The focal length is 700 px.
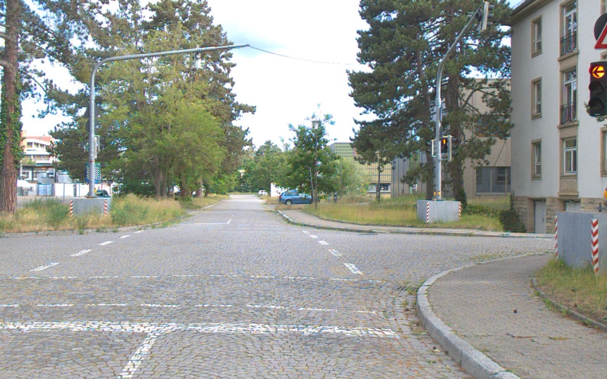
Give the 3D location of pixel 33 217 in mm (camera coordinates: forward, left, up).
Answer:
(25519, 9952, -976)

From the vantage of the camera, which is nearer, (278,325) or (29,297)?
(278,325)

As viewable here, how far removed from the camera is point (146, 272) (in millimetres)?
12766

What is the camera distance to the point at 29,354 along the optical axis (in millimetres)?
6581

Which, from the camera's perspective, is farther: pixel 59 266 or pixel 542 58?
pixel 542 58

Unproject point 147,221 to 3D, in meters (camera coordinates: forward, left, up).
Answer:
(29.26, 6.54, -1.30)

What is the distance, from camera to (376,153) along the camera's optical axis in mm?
43339

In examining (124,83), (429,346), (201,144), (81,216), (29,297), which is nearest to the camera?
(429,346)

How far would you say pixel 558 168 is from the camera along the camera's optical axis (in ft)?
130

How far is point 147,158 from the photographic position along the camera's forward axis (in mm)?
58019

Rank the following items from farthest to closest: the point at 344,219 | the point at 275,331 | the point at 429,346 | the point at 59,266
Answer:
the point at 344,219 > the point at 59,266 > the point at 275,331 > the point at 429,346

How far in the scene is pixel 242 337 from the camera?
24.6ft

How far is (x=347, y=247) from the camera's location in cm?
1846

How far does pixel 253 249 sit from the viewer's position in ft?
57.5

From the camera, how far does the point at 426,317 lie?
350 inches

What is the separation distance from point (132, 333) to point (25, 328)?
1302 mm

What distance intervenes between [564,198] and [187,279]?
1250 inches

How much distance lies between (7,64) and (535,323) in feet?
79.3

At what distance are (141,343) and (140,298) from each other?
2708mm

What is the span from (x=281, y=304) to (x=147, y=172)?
180 ft

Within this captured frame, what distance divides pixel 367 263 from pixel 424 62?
118ft

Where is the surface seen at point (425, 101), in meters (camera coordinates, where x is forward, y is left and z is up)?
(47.75, -8.18, 5.63)

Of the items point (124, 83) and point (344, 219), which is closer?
point (344, 219)
